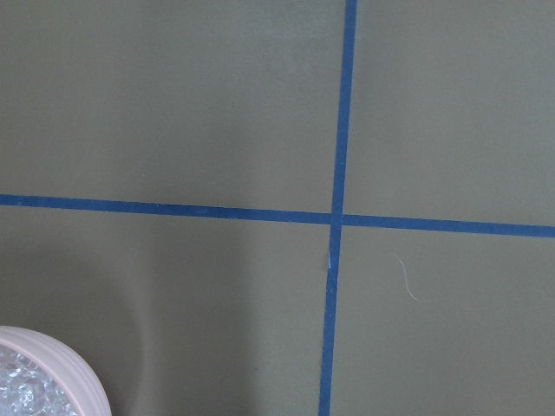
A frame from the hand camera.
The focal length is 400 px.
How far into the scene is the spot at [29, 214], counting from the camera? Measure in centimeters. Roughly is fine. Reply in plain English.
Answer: The distance between the lens and the spot at [29, 214] is 37cm.
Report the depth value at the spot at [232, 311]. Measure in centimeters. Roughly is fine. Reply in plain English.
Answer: In camera coordinates, the spot at [232, 311] has a depth of 36cm.
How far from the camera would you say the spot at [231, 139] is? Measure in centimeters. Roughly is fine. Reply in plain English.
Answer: As far as I can tell, the spot at [231, 139] is 36cm from the camera.
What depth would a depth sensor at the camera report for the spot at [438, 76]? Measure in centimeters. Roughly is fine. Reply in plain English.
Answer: In camera coordinates, the spot at [438, 76] has a depth of 36cm.
